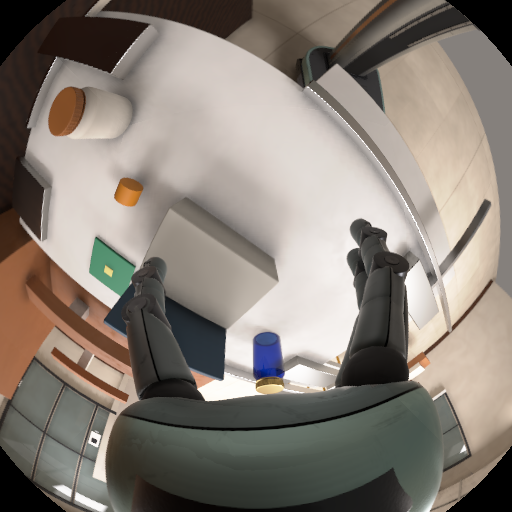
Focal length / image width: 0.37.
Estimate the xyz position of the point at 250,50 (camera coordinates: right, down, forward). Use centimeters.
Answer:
(-3.2, -120.3, 65.8)

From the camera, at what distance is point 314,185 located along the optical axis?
24.0 centimetres

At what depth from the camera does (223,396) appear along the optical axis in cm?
259.0

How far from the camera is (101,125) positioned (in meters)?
0.13

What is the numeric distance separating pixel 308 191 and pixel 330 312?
243mm

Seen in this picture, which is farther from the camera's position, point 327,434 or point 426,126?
point 426,126

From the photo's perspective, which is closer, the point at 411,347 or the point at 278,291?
the point at 278,291

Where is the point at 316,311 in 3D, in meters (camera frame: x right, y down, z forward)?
(0.118, 0.108, 0.352)

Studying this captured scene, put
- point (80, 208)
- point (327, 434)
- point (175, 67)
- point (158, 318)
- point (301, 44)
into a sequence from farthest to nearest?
point (301, 44)
point (80, 208)
point (175, 67)
point (158, 318)
point (327, 434)

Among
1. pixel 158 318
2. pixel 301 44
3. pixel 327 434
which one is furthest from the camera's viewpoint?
pixel 301 44

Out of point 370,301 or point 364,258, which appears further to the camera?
point 364,258

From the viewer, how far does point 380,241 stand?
0.09 m

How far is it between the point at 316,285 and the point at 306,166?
19.7 cm

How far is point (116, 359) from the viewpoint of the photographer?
15.05 inches

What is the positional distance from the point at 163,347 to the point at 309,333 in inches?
15.16

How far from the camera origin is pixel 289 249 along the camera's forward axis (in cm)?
28.6

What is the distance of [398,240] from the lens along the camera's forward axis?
0.28 m

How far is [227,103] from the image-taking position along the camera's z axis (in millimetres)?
185

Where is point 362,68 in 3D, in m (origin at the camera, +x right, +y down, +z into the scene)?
(0.475, -0.837, 0.462)

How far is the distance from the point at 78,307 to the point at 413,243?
926 mm

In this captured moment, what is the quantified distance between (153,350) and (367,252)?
0.335 ft

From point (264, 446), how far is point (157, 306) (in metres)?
0.08

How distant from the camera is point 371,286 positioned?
6.1cm
